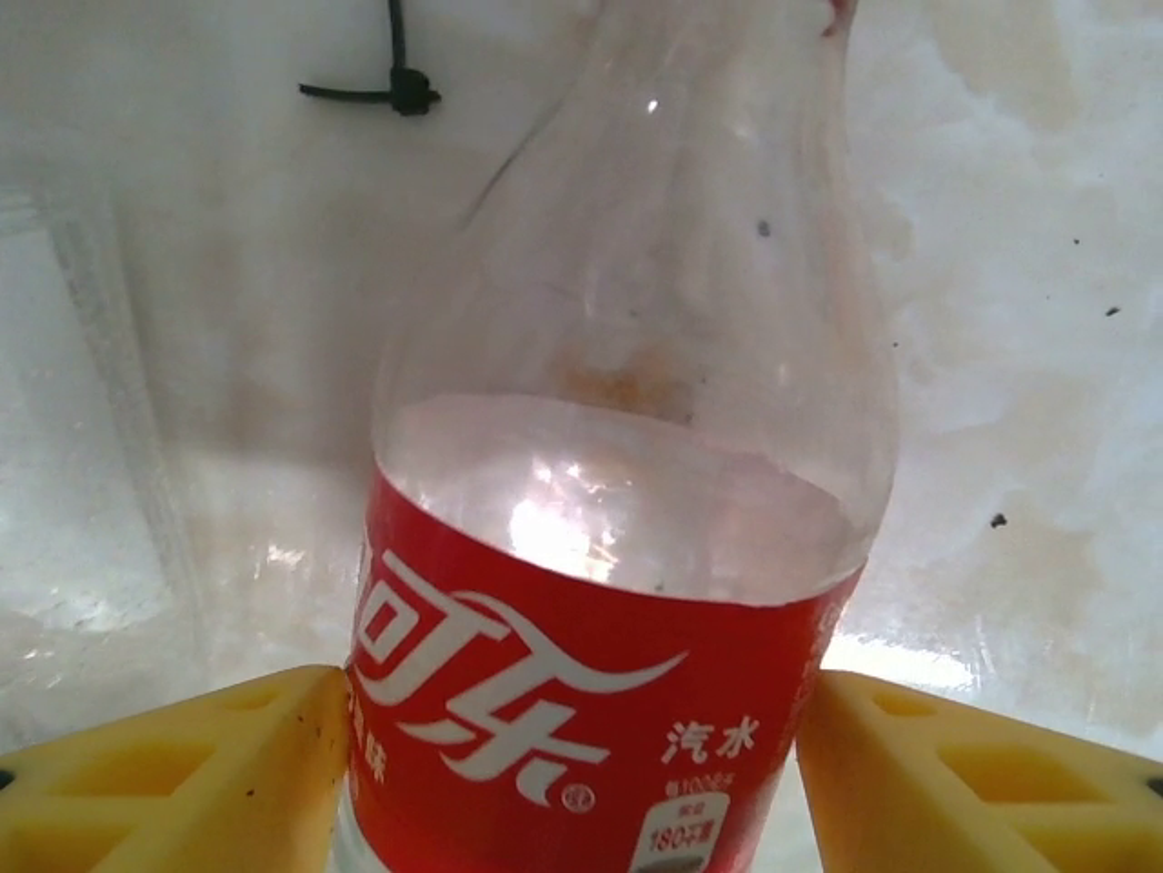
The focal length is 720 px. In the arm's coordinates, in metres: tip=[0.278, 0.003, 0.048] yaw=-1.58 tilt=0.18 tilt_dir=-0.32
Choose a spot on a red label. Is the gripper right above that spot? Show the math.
Red label: at (598, 708)
Where the gripper would land: (575, 703)
Error right in the picture: about 0.001 m
Error up in the picture: about 0.015 m
Picture right, in the arm's axes = (cos(yaw), sin(yaw)) = (cos(-1.58), sin(-1.58)) = (-0.009, -1.000)
Picture up, in the arm's axes = (-sin(yaw), cos(yaw)) = (1.000, -0.009)
Move = error right * picture right + error up * picture up = 0.001 * (-0.009, -1.000) + 0.015 * (1.000, -0.009) = (0.015, -0.001) m
Goal = tip + move = (0.278, 0.003) + (0.015, -0.001) = (0.293, 0.002) m
Length of the move = sqrt(0.015^2 + (-0.001)^2) = 0.015 m
Lined up (within 0.02 m)? 0.015 < 0.02, so yes
